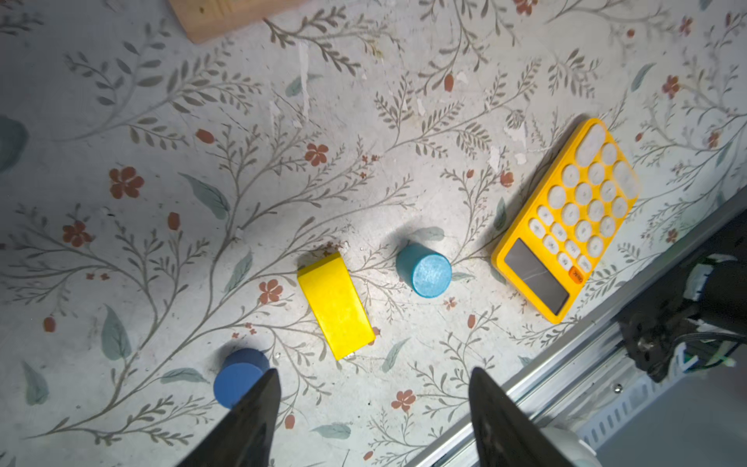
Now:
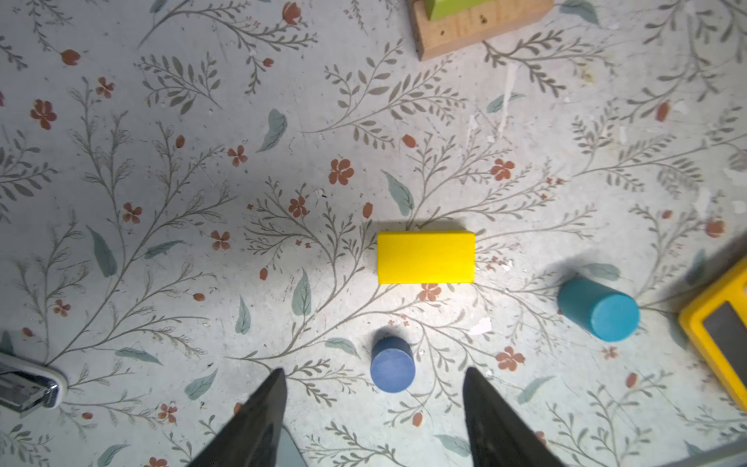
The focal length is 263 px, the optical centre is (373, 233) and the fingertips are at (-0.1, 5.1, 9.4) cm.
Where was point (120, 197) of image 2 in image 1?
out of view
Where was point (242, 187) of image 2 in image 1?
out of view
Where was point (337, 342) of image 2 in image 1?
[176, 374]
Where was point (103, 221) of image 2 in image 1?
out of view
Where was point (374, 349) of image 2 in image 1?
[221, 369]
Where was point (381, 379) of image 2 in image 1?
[229, 398]
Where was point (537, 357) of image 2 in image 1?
[390, 326]
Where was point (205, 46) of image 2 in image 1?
out of view
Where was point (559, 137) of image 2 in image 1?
[365, 114]
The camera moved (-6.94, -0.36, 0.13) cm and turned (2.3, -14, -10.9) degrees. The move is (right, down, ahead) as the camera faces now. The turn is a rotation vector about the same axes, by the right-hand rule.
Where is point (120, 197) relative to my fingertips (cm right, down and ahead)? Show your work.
Same point in image 1: out of view, so can't triangulate
Estimated depth ≈ 17.8 cm
Right of the camera ≈ -17.2 cm
Down from the camera ≈ -2.3 cm
From the fingertips = (right, down, depth) - fingertips = (-17.2, -2.3, 17.8) - (-0.1, 5.1, 9.4) = (-17.1, -7.4, 8.4) cm
Would the fingertips close on that exact spot? no
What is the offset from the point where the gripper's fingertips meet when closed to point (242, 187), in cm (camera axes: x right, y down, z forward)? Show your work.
Same point in image 1: out of view, so can't triangulate
Estimated depth ≈ 17.6 cm
Right of the camera ≈ -8.8 cm
Down from the camera ≈ -2.9 cm
From the fingertips = (right, down, depth) - fingertips = (-8.8, -2.9, 17.6) - (-0.1, 5.1, 9.4) = (-8.7, -8.0, 8.2) cm
Would the fingertips close on that exact spot? no
